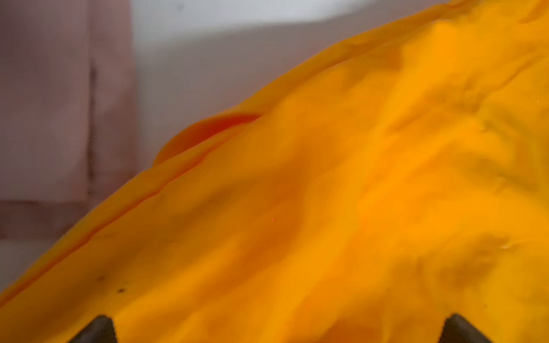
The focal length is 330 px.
Q: How far off is the spot at pixel [297, 159] from whoever took this picture?
(1) 219 millimeters
(2) 90 millimeters
(3) 140 millimeters
A: 3
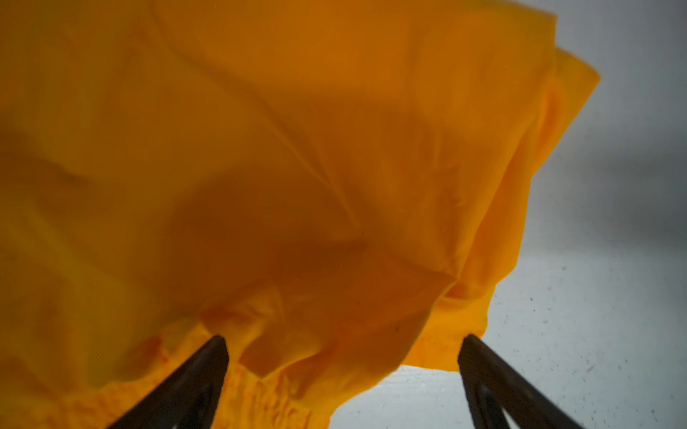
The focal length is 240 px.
Q: How far off is the spot at pixel [197, 371] from whoever took this picture?
(1) 54 millimeters
(2) 76 millimeters
A: 2
